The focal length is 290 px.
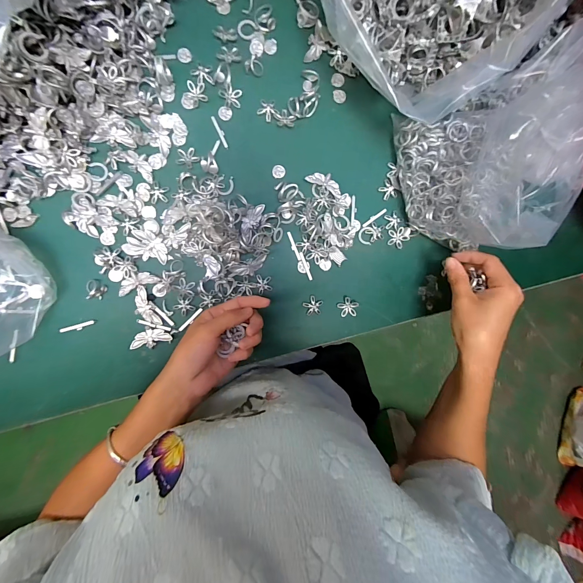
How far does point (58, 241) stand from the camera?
1.095 ft

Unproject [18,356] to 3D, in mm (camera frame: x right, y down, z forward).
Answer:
(-308, 73, 332)

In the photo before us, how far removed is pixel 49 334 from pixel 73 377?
2.29 inches

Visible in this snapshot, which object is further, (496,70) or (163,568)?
(496,70)

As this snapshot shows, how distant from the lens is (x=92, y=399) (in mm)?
356

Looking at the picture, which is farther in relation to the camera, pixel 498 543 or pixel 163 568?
pixel 498 543

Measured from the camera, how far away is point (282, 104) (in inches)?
13.69

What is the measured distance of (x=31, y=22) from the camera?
0.274 m

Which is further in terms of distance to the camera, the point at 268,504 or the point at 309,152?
the point at 309,152

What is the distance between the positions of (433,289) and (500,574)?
0.285 m

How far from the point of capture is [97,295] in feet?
1.095

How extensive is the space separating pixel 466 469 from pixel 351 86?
1.499 ft

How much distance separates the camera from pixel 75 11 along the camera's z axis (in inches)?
11.03

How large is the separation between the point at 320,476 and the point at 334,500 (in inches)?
0.62

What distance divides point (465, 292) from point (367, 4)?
305 millimetres

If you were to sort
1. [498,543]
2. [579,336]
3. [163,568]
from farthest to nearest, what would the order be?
[579,336] → [498,543] → [163,568]

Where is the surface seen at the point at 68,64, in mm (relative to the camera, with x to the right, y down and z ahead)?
(-224, -228, 296)

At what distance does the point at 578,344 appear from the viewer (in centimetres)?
133.7

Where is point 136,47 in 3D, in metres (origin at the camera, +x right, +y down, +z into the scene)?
(-0.163, -0.258, 0.310)

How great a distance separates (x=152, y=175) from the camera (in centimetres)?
33.7

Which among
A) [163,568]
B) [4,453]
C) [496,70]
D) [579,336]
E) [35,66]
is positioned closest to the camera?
[163,568]

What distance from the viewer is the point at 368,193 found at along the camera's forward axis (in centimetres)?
37.1

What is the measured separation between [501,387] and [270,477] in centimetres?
151.9
